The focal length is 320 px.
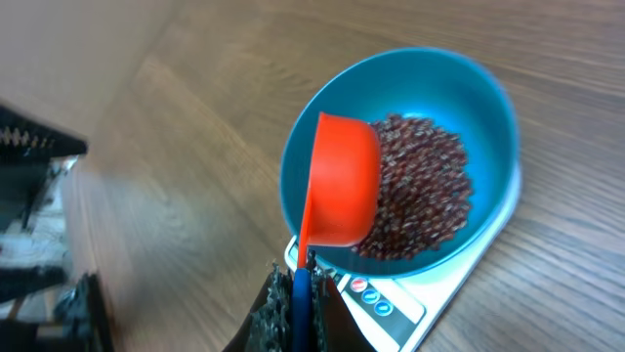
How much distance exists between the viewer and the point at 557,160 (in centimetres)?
24.6

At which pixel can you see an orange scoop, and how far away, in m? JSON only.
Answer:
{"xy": [342, 181], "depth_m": 0.136}

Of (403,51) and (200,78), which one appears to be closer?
(403,51)

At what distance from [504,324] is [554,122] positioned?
0.164 m

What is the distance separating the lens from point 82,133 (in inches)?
32.44

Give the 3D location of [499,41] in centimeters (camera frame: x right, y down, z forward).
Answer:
(18.5, -13.0, 30.6)

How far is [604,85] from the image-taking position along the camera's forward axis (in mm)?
246

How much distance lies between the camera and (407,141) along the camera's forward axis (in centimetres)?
26.3

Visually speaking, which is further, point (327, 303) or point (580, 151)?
point (580, 151)

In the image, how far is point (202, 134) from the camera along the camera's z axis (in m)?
0.535

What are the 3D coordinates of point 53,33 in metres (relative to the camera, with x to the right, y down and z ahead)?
(-0.561, -0.307, 0.685)

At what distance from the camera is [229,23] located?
623mm

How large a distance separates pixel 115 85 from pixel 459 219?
2.882 feet

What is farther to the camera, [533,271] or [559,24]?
[559,24]

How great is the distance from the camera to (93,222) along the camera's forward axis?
25.62 inches

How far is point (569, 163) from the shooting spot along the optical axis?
241 mm

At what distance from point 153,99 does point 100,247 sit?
0.325 meters

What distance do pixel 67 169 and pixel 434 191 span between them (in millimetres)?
956
